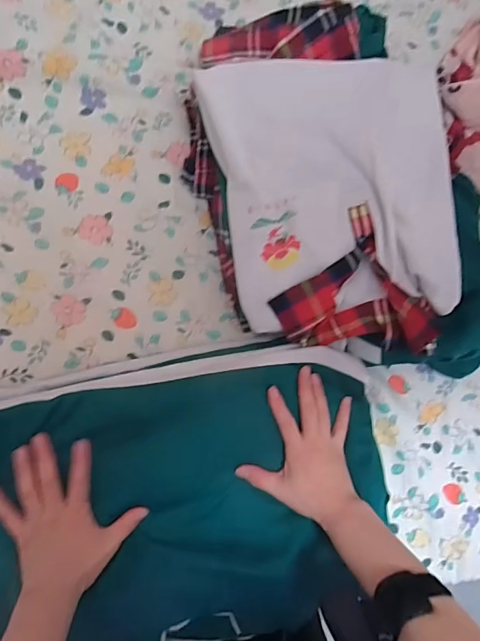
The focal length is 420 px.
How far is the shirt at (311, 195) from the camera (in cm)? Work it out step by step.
Endpoints: (327, 61), (327, 344)
Real size ≈ 31.6 cm
Size in the image = 344 − 61 = 283 px
Depth = focal length × real size / size in the image = 420 × 31.6 / 283 = 46.9 cm
